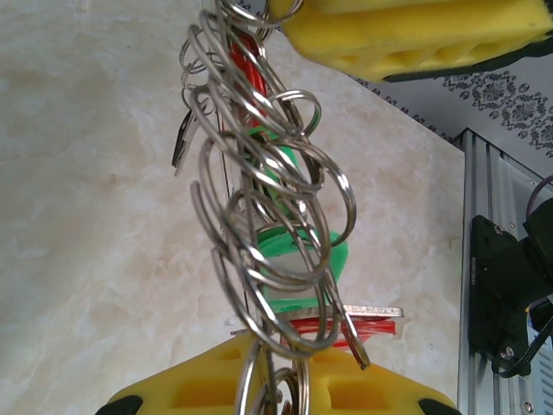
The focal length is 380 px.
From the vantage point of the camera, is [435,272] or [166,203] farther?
[435,272]

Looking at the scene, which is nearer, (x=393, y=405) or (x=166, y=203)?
(x=393, y=405)

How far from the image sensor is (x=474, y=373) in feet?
1.183

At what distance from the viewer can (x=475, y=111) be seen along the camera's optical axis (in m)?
0.632

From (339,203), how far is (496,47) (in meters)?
0.328

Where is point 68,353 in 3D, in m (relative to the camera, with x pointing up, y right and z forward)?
(-0.093, -0.132, 0.237)

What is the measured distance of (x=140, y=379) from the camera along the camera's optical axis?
0.807 feet

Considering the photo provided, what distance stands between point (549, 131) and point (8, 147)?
0.724m

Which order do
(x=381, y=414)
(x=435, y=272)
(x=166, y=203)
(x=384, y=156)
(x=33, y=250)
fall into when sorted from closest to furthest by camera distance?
1. (x=381, y=414)
2. (x=33, y=250)
3. (x=166, y=203)
4. (x=435, y=272)
5. (x=384, y=156)

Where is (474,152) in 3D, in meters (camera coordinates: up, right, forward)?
(0.089, 0.323, 0.619)

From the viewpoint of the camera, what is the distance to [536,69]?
0.561 metres

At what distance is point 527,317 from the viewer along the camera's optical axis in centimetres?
43.3

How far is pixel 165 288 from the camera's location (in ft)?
0.941

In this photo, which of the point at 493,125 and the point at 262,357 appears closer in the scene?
the point at 262,357

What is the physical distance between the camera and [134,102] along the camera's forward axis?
0.382 meters

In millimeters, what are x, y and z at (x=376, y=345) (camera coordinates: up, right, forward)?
(-122, 89, 333)

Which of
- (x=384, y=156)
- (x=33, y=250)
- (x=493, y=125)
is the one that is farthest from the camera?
(x=493, y=125)

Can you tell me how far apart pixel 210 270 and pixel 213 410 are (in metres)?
0.255

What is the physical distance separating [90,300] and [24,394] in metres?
0.065

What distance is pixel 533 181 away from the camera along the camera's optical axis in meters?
0.644

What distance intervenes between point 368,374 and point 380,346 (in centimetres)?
28.9

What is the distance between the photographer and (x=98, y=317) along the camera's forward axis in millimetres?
257

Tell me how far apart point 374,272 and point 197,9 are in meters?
0.420
